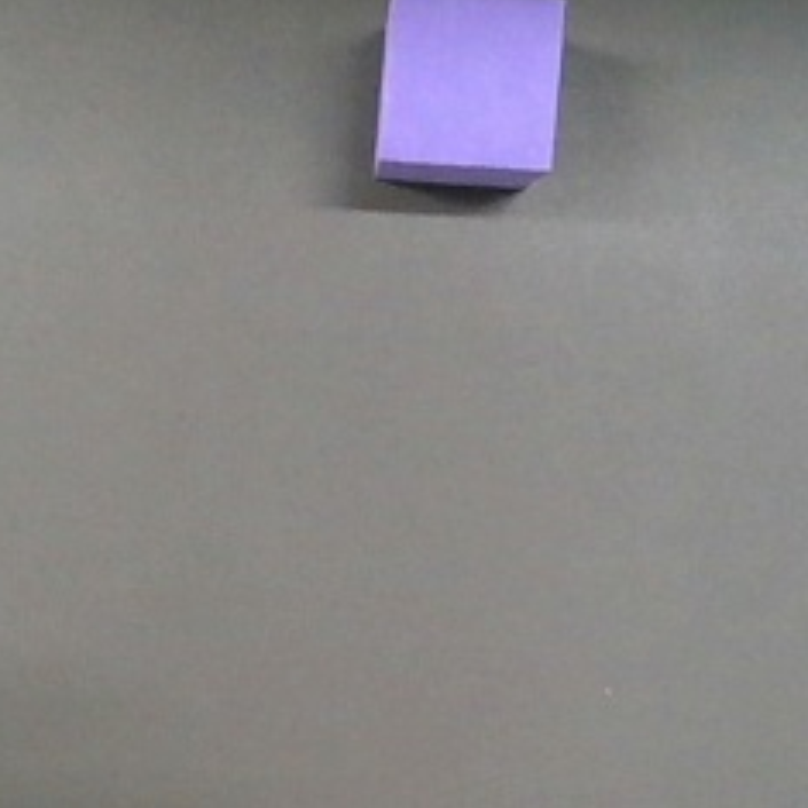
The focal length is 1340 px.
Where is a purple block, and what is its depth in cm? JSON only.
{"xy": [476, 56], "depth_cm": 46.8}
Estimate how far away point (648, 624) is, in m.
0.550
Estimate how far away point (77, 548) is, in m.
0.557
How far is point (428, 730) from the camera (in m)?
0.560
